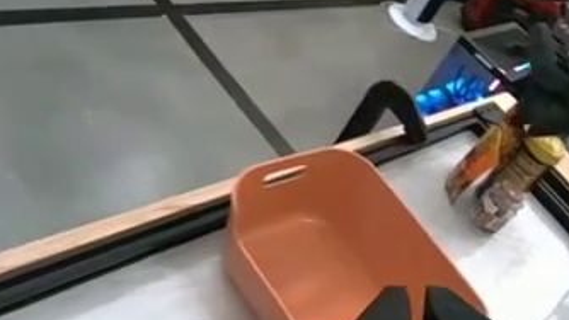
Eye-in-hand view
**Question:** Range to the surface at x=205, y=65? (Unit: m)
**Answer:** 2.047 m

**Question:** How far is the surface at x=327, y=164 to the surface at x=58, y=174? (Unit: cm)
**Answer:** 120.1 cm

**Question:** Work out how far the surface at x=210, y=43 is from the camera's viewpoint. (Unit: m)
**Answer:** 2.147 m

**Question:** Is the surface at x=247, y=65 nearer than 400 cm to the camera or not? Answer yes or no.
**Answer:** yes

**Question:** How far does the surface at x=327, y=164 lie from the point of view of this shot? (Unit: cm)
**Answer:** 47.5 cm

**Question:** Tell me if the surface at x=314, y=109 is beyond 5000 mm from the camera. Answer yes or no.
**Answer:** no

